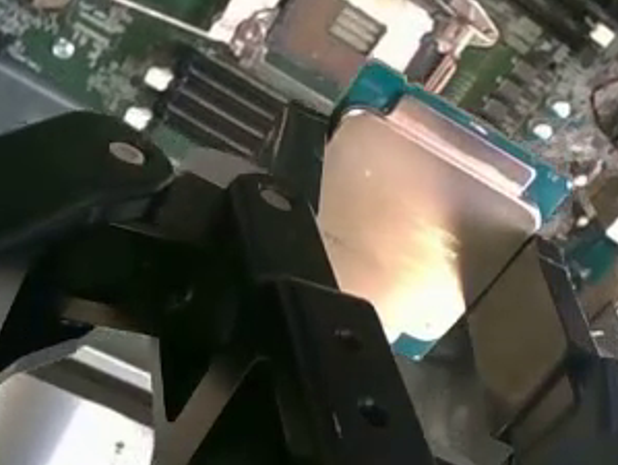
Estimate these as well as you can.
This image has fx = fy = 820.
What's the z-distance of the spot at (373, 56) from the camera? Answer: about 34.7 centimetres
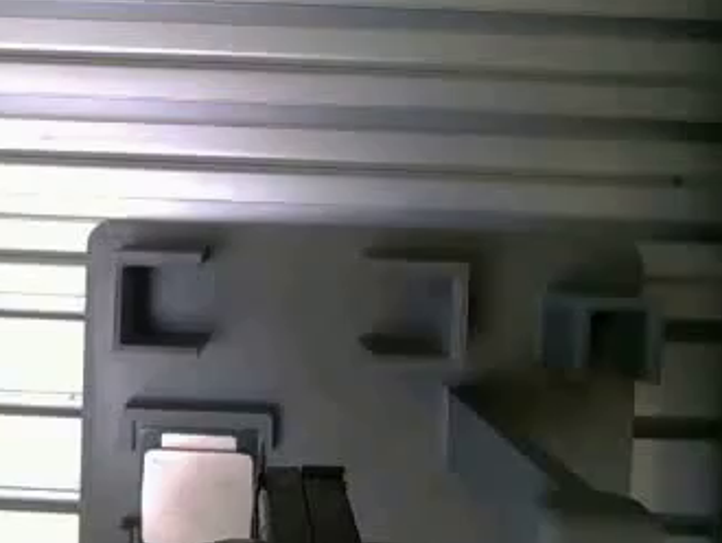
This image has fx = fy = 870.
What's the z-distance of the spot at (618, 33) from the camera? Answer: about 35.6 centimetres
